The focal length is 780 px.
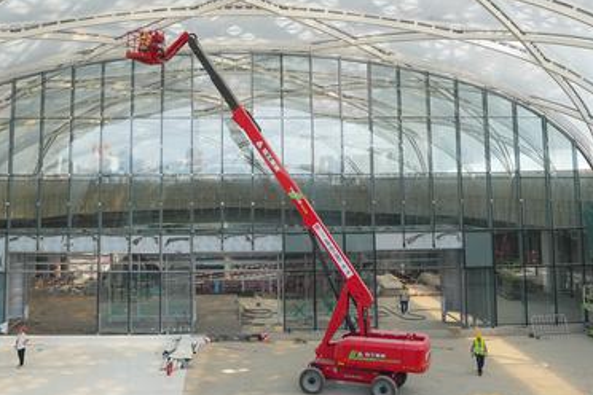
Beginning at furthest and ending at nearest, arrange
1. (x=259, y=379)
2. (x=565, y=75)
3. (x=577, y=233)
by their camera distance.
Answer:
(x=577, y=233), (x=565, y=75), (x=259, y=379)

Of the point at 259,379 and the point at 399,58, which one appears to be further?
the point at 399,58

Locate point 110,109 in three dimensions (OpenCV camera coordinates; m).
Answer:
(-8.69, -4.13, 35.53)

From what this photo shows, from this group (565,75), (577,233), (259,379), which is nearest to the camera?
(259,379)

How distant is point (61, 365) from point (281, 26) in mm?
15545

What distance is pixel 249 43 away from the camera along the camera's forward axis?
34308 millimetres

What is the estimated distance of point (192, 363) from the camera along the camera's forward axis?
96.9 feet

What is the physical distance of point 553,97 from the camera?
117ft

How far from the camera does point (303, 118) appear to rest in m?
36.3

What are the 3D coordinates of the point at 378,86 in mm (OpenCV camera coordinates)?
(3839, -5289, 36735)

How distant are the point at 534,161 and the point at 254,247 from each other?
14096mm

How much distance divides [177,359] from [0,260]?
1080cm

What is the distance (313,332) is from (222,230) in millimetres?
5937

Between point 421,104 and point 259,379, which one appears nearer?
point 259,379

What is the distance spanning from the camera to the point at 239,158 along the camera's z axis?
3543cm

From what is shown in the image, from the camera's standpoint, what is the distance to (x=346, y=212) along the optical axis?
118 ft

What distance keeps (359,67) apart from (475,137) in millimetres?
6428

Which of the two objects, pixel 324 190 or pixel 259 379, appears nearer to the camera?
pixel 259 379

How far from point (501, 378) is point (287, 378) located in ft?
23.6

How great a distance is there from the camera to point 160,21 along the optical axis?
29529mm

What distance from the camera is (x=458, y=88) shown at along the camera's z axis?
37.5 m

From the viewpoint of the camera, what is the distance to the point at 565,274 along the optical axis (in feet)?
124

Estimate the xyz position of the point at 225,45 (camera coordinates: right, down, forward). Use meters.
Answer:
(-3.23, -6.90, 34.46)
